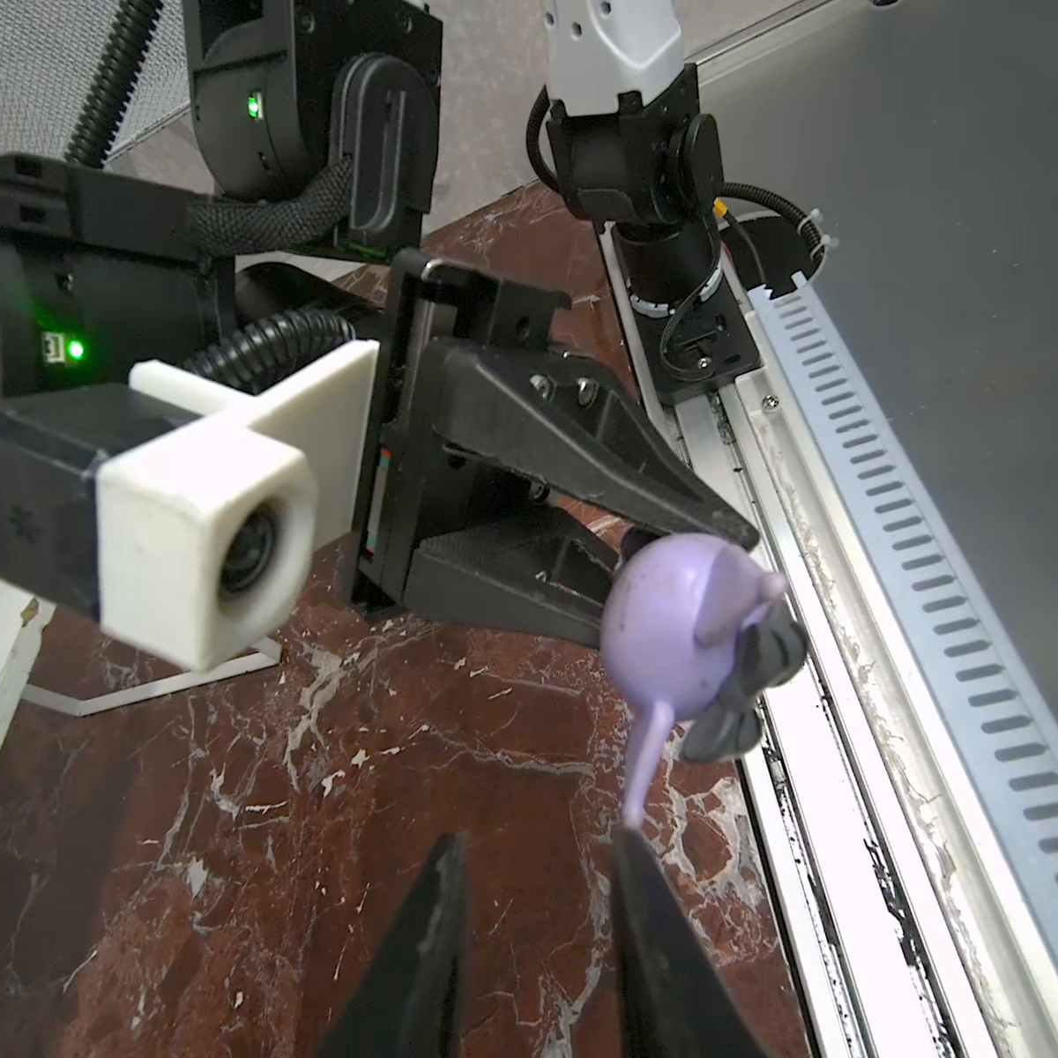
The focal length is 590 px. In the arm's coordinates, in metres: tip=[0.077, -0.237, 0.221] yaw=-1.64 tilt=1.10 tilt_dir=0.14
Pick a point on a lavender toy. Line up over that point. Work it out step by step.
Lavender toy: pixel (698, 641)
Where the gripper would land: (720, 923)
Gap right in the image ≈ 0.030 m (as if seen from straight overhead; perspective puts the point's pixel left of the landing spot)
Gap up in the image ≈ 0.034 m
Image right, in the arm's axes = (cos(yaw), sin(yaw)) = (cos(-1.64), sin(-1.64)) = (-0.069, -0.998)
Image up, in the arm's axes = (-sin(yaw), cos(yaw)) = (0.998, -0.069)
Move = gap right × image right + gap up × image up = 0.030 × (-0.069, -0.998) + 0.034 × (0.998, -0.069) = (0.032, -0.032) m
Goal = tip + move = (0.077, -0.237) + (0.032, -0.032) = (0.109, -0.269) m
Distance to move = √(0.032² + (-0.032)²) = 0.045 m
Lined up before moving (within 0.02 m)? 0.045 ≥ 0.02, so no
